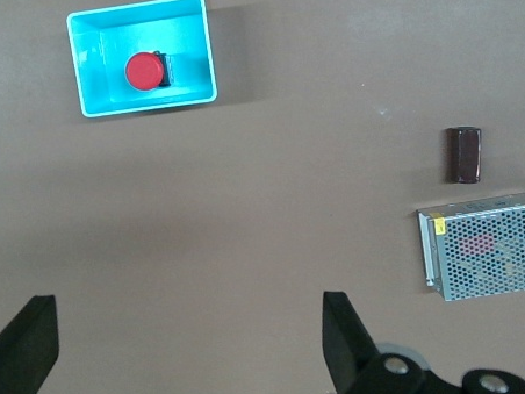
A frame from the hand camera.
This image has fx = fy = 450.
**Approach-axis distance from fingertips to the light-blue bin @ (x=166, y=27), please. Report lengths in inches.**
15.0 in

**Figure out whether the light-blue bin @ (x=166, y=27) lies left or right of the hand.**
left

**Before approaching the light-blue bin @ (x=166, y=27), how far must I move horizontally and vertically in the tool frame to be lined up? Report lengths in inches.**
left 2.1 in and up 6.1 in

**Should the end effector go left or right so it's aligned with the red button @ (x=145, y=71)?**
left

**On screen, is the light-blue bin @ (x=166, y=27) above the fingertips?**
yes

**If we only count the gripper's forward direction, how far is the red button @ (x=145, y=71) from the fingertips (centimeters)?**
30.8 cm

